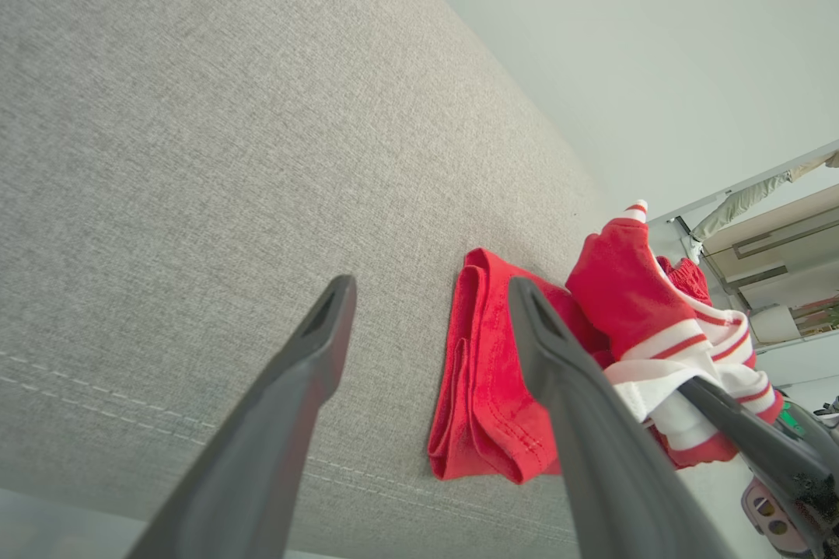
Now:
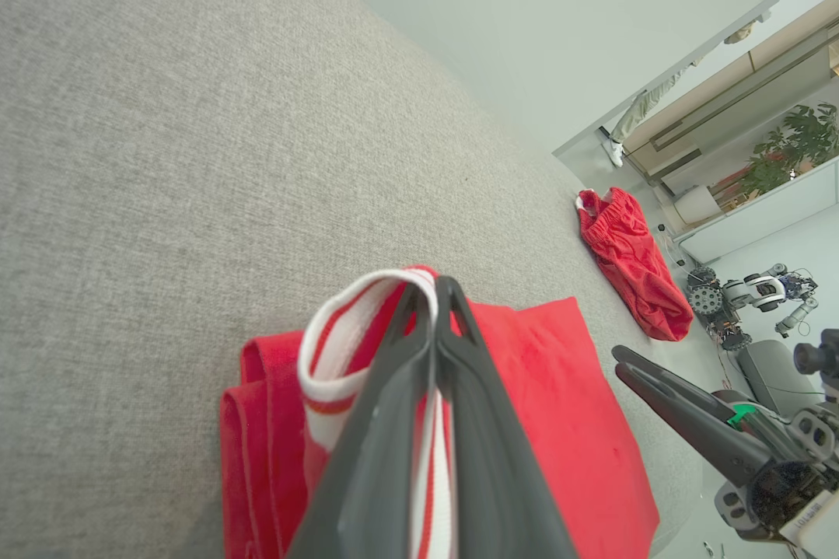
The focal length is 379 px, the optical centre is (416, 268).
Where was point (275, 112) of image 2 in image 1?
[483, 143]
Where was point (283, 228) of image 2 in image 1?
[483, 204]
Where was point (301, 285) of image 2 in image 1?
[488, 235]
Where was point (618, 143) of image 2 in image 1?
[698, 241]
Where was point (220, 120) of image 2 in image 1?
[462, 141]
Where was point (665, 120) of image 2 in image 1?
[752, 229]
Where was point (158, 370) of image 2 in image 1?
[434, 246]
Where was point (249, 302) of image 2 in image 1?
[468, 233]
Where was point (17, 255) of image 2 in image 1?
[396, 176]
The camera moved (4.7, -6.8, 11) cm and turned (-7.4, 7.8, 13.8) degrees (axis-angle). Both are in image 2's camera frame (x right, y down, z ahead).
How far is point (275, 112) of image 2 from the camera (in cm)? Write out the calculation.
Same point in image 1: (483, 143)
Lens distortion: small
With the camera's turn undone = (483, 143) rotated by (7.4, -7.8, -13.8) degrees = (394, 81)
Parallax in x = 394 − 275 = 119 px
Pixels from centre = 394 − 416 = -22 px
Depth = (focal length × move right − pixels from centre × move ahead) / parallax = (379 × 4.7 − (-22) × 11) / 119 = (1781.3 − (-242)) / 119 = 2023.3 / 119 = 17.0 cm
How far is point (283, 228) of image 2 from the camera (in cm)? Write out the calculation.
Same point in image 1: (483, 204)
Lens distortion: small
With the camera's turn undone = (483, 204) rotated by (7.4, -7.8, -13.8) degrees = (409, 145)
Parallax in x = 409 − 283 = 126 px
Pixels from centre = 409 − 416 = -7 px
Depth = (focal length × move right − pixels from centre × move ahead) / parallax = (379 × 4.7 − (-7) × 11) / 126 = (1781.3 − (-77)) / 126 = 1858.3 / 126 = 14.7 cm
